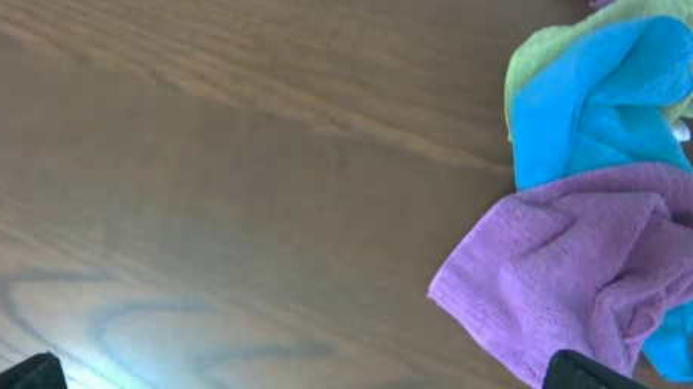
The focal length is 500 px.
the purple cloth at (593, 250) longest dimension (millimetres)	191
